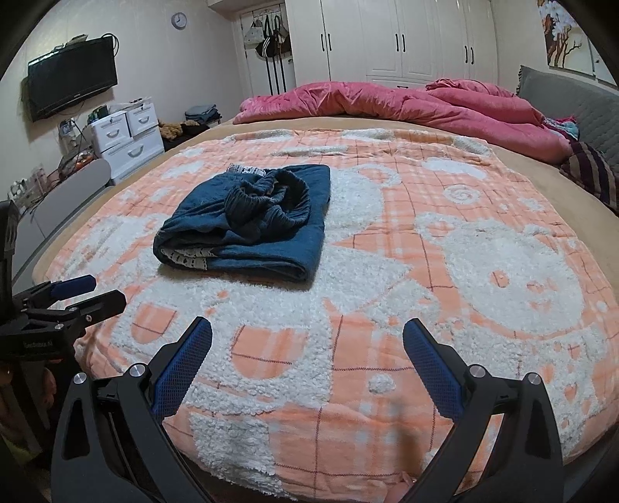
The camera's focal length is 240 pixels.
How much distance separates the camera from pixel (117,170)? Give it in inches. Leave out the unit.
=> 42.6
depth from camera for the orange-and-white bear blanket @ (464,271)
Give it in inches. Leave out the unit.
=> 7.7
What is the distance between the camera and pixel (416,121)? Give it in inches. Leave out the unit.
=> 30.5
What is the true 3D distance from the pink duvet @ (387,104) to the orange-and-white bear blanket @ (464,271)? Give it in inches. Leave out the unit.
=> 34.9
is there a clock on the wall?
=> yes, a small round one
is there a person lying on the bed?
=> no, nobody is lying on the bed.
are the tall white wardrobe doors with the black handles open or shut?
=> they're shut.
